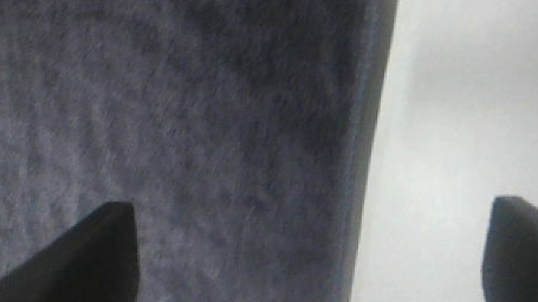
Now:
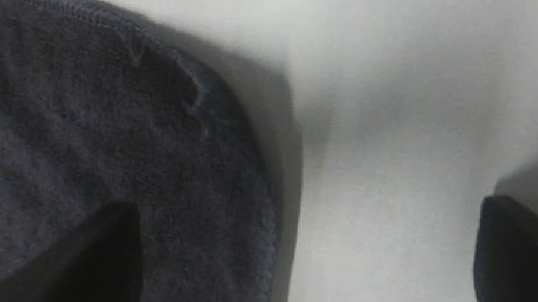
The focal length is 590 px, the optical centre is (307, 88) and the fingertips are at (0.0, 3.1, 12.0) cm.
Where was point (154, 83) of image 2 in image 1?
out of view
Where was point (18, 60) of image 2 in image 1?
out of view
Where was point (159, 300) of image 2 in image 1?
[264, 117]
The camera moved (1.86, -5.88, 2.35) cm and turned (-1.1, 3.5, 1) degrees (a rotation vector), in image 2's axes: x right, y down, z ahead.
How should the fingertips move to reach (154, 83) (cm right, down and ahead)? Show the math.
Same point in image 1: out of view, so can't triangulate
Estimated depth: about 16.3 cm
Right of the camera = (x - centre x) * depth / focal length = (154 - 307) * 16.3 / 590 = -4.2 cm
Down from the camera = (y - centre y) * depth / focal length = (83 - 88) * 16.3 / 590 = -0.1 cm
From the fingertips = (right, down, depth) - fingertips = (-4.2, -0.1, 16.3) - (0.0, 3.1, 12.0) = (-4.2, -3.2, 4.3) cm
Is that point where the fingertips would close? no
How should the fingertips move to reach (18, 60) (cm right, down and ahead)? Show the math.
Same point in image 1: out of view, so can't triangulate
Estimated depth: about 19.0 cm
Right of the camera = (x - centre x) * depth / focal length = (18 - 307) * 19.0 / 590 = -9.3 cm
Down from the camera = (y - centre y) * depth / focal length = (60 - 88) * 19.0 / 590 = -0.9 cm
From the fingertips = (right, down, depth) - fingertips = (-9.3, -0.9, 19.0) - (0.0, 3.1, 12.0) = (-9.3, -4.0, 7.0) cm
Is that point where the fingertips would close? no
